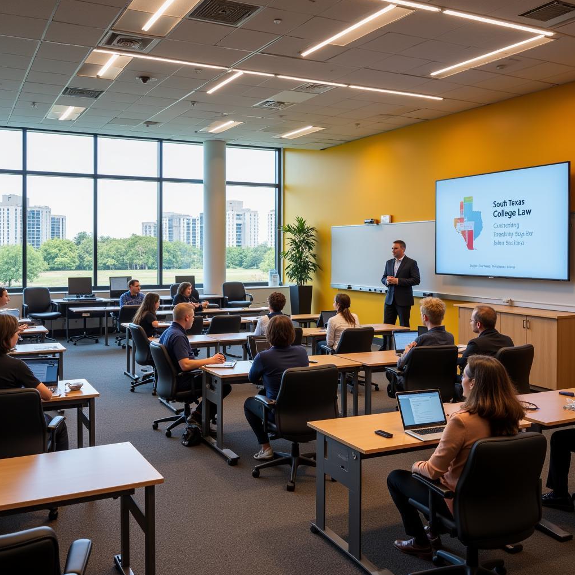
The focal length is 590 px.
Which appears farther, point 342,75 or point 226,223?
point 226,223

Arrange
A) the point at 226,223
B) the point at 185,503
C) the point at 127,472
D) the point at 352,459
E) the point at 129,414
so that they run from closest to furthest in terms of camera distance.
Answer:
the point at 127,472 < the point at 352,459 < the point at 185,503 < the point at 129,414 < the point at 226,223

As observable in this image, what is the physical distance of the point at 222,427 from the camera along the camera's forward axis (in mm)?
4814

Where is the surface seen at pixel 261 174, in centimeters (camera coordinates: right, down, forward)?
(-58, -256, 1323)

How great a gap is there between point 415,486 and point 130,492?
1.42m

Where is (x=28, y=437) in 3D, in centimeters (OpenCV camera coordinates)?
(-140, 81, 316)

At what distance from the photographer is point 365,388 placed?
5392 millimetres

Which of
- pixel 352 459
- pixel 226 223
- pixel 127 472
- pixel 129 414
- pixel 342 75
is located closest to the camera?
pixel 127 472

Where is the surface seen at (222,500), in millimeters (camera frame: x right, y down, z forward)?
(-439, 1432, 3943)

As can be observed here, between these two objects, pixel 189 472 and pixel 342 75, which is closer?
pixel 189 472

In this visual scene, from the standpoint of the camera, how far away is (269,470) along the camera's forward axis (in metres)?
4.55

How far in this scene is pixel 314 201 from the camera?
12451 mm

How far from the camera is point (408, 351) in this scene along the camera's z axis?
4.95m

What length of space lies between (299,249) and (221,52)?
249 inches

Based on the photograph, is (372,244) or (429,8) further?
(372,244)

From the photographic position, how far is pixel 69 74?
7271 millimetres

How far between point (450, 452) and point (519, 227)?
18.4ft

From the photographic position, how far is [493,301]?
814cm

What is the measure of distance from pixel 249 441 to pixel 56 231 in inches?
311

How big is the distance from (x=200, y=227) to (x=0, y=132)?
4185 mm

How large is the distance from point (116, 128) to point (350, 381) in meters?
6.91

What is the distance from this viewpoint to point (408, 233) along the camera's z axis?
9.75m

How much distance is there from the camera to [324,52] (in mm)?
6248
